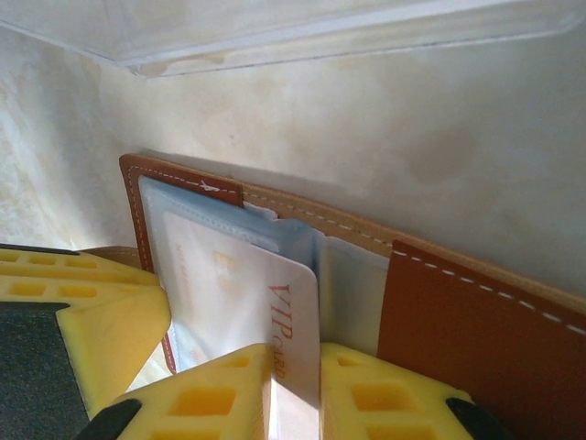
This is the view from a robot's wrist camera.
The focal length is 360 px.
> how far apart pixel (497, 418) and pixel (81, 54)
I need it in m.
About 0.158 m, straight-line.
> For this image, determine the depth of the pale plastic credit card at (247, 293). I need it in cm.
Roughly 9.0 cm from the viewpoint.
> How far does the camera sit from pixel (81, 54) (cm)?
Estimated at 12.4 cm.
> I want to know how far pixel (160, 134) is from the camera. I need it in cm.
Pixel (160, 134) sits about 11.2 cm away.
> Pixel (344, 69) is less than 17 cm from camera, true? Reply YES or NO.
YES
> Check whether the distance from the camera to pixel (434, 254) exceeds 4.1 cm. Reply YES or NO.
YES
